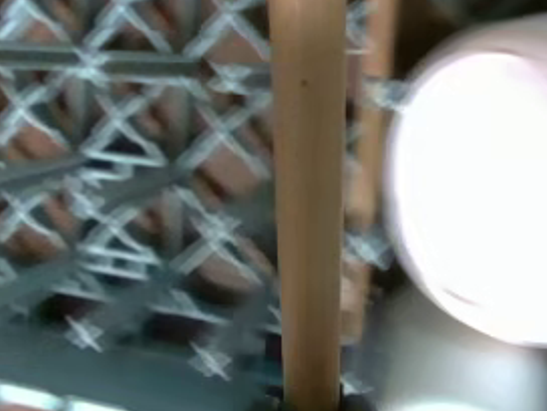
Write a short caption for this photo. Wooden bar between a grey lattice and a bright white round object
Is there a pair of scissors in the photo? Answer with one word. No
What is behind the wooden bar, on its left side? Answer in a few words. a grey crisscross lattice
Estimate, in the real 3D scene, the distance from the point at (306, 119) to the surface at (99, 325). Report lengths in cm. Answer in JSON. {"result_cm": 21.6}
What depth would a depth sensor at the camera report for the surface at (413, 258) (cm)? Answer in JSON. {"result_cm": 22.9}
